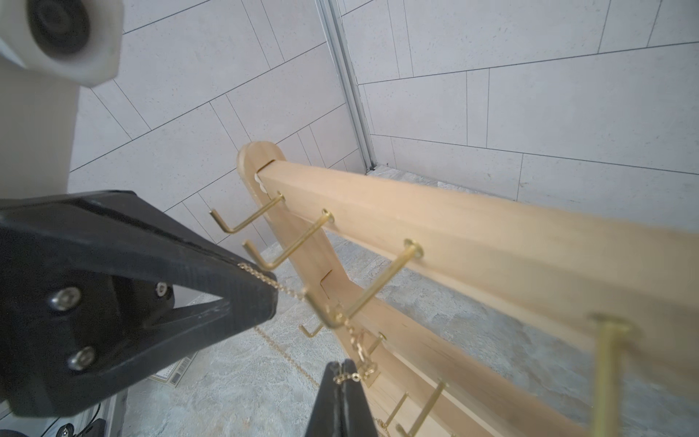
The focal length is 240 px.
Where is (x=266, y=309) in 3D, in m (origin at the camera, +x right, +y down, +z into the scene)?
(-0.032, 0.032, 0.107)

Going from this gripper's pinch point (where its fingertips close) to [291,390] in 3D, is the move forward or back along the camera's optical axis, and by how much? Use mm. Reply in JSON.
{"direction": "forward", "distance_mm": 239}

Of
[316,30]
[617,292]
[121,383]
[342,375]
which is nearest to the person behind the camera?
[617,292]

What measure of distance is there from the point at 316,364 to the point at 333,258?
22.3cm

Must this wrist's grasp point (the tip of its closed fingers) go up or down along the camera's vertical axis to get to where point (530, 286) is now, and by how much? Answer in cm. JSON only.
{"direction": "up", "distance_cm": 4.0}

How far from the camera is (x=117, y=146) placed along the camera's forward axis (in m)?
0.466

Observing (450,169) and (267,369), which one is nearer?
(267,369)

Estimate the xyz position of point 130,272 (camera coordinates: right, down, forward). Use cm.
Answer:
(-7.8, 1.4, 9.1)

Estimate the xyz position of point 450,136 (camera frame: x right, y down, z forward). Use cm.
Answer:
(22.6, -17.9, 49.4)

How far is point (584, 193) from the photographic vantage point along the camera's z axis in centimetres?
36.3

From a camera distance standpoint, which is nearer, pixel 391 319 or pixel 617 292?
pixel 617 292

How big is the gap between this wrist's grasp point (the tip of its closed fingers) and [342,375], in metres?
0.013

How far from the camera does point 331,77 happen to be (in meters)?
0.618

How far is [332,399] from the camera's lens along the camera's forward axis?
0.072m

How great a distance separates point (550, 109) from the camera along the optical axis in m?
0.344

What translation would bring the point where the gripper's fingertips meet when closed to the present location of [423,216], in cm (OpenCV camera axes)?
(2.2, -5.4, -3.1)

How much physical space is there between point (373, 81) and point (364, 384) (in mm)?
579

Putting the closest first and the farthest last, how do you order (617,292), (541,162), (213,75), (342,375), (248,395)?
1. (617,292)
2. (342,375)
3. (248,395)
4. (541,162)
5. (213,75)

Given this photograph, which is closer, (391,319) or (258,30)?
(391,319)

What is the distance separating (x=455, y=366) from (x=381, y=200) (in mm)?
94

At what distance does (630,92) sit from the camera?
0.279m

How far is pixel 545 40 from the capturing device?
312mm

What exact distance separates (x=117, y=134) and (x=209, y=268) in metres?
0.548

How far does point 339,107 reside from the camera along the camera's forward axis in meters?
0.656

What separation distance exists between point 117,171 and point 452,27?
0.646m

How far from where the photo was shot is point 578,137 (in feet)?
1.103

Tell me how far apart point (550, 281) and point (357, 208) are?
52 mm
